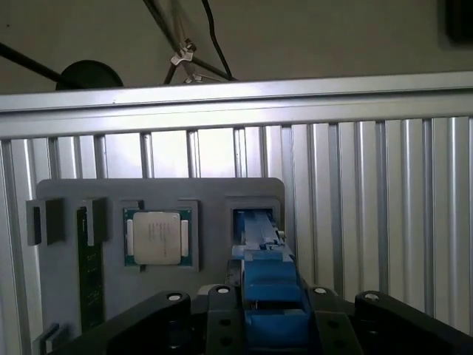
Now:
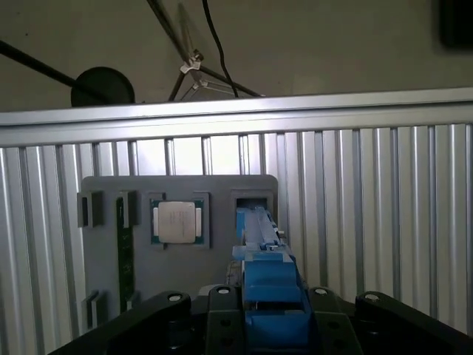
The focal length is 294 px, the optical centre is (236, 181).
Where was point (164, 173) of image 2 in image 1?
[140, 176]
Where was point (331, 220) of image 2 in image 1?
[349, 232]
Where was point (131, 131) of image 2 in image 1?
[97, 122]
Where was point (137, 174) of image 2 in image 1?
[106, 176]
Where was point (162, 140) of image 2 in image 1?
[137, 135]
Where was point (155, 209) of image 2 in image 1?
[129, 222]
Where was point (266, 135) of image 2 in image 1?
[268, 128]
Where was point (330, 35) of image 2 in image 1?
[331, 27]
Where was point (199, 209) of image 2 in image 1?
[185, 222]
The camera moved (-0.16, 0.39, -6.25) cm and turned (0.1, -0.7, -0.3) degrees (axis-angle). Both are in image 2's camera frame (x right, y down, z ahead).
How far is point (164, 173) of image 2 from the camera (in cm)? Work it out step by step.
Same point in image 1: (140, 176)
Lens distortion: small
Corrected for the turn = (140, 176) rotated by (-0.1, 0.7, 0.3) degrees = (144, 176)
Parallax in x = 144 - 164 = -20 px
Pixels from centre = 144 - 236 = -92 px
Depth = (focal length · move right - pixels from centre · move ahead) / parallax = (294 · (-0.16) - (-92) · (-6.25)) / (-20) = (-47.04 - 575) / (-20) = -622.04 / (-20) = 31.1 cm
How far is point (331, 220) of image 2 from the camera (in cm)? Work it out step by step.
Same point in image 1: (349, 232)
Lens distortion: small
Corrected for the turn = (349, 232) rotated by (-0.1, 0.7, 0.3) degrees = (353, 233)
Parallax in x = 353 - 331 = 22 px
Pixels from centre = 353 - 236 = 117 px
Depth = (focal length · move right - pixels from centre · move ahead) / parallax = (294 · (-0.16) - 117 · (-6.25)) / 22 = (-47.04 - (-731.25)) / 22 = 684.21 / 22 = 31.1 cm
